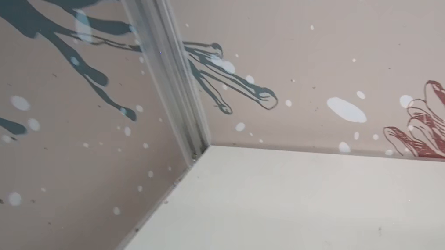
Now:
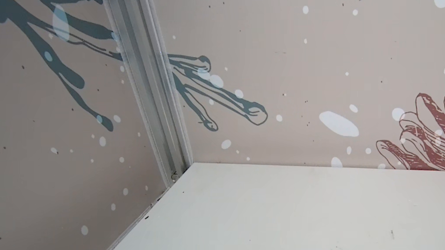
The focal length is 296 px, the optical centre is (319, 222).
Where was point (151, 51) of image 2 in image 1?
[167, 39]
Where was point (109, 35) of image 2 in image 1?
[127, 29]
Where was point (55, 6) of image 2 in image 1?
[77, 12]
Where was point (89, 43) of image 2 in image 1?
[110, 41]
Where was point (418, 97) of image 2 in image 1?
[428, 84]
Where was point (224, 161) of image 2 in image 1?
[239, 142]
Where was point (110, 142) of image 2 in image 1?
[134, 131]
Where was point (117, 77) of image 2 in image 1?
[137, 69]
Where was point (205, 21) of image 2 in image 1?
[215, 9]
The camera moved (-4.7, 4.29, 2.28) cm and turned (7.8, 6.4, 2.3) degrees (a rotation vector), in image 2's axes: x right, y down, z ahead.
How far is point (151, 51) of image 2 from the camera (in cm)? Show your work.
Same point in image 1: (167, 39)
Lens distortion: small, but non-square pixels can throw off triangulation
Depth by eye ≈ 41.3 cm
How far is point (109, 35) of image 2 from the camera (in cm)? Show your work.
Same point in image 1: (127, 29)
Lens distortion: small, but non-square pixels can throw off triangulation
Depth by eye ≈ 37.3 cm
